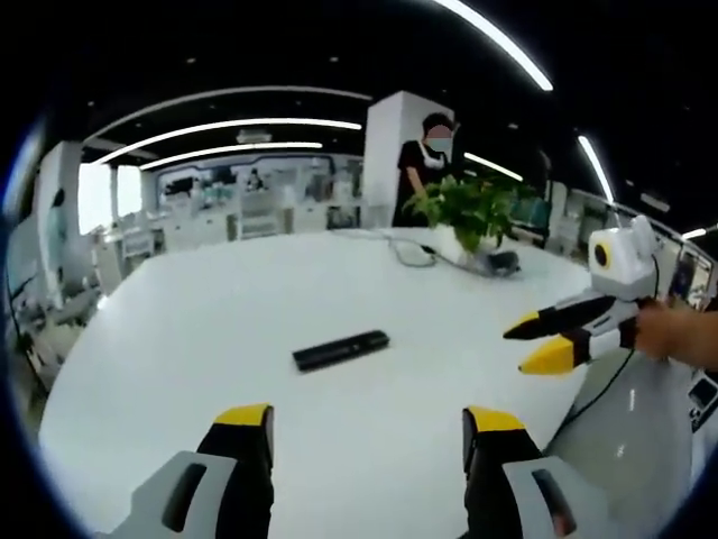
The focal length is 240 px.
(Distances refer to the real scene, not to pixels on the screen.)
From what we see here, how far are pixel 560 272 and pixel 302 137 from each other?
3939 millimetres

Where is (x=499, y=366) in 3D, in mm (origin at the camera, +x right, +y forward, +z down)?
(201, 322, 124)

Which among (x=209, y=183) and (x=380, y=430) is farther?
(x=209, y=183)

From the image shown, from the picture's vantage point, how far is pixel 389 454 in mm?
200

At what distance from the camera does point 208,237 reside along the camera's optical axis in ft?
6.258

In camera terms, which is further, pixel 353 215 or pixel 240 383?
pixel 353 215

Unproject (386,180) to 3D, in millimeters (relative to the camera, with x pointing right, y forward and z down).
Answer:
(171, 2591, -1258)

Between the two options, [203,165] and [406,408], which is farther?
[203,165]

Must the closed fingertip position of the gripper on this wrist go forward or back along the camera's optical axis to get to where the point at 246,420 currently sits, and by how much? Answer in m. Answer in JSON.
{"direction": "back", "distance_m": 0.051}

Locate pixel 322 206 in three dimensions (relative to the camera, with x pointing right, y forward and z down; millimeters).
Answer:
(-553, 2524, -915)

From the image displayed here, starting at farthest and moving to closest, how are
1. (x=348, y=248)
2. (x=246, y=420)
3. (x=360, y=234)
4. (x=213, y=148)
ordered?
(x=213, y=148)
(x=360, y=234)
(x=348, y=248)
(x=246, y=420)

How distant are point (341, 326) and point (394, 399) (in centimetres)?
17.4

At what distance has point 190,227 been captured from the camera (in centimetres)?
178.7

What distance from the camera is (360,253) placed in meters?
0.806

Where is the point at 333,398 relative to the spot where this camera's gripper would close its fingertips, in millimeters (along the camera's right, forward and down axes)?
(-44, 141, 83)

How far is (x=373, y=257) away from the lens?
2.509 ft

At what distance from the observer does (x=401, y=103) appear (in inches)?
83.31

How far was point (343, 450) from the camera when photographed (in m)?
0.201

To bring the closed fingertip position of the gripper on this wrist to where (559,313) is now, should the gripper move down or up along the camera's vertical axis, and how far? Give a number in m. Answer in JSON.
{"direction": "up", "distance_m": 0.022}

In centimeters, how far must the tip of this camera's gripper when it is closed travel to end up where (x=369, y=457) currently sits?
13.9

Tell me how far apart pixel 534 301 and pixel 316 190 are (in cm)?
345.1

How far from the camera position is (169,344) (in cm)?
30.0

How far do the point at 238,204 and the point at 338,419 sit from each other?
2475 millimetres

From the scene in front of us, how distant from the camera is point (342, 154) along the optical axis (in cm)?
358.5

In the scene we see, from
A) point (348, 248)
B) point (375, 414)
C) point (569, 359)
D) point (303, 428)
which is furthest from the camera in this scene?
point (348, 248)

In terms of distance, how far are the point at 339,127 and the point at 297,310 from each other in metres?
4.030

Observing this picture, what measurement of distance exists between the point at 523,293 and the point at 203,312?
81.0 centimetres
